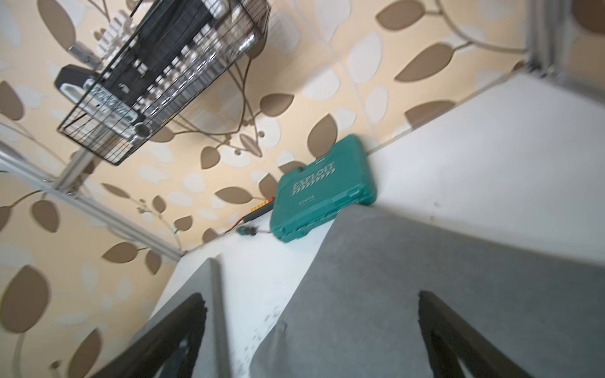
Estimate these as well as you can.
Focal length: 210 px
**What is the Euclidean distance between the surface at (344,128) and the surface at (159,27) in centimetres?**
38.8

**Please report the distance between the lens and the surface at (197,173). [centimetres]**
61.1

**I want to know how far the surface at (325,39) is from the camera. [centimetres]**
42.6

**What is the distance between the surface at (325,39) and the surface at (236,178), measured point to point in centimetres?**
39.6

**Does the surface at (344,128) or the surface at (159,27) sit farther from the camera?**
surface at (344,128)

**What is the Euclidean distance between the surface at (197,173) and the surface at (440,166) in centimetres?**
59.6

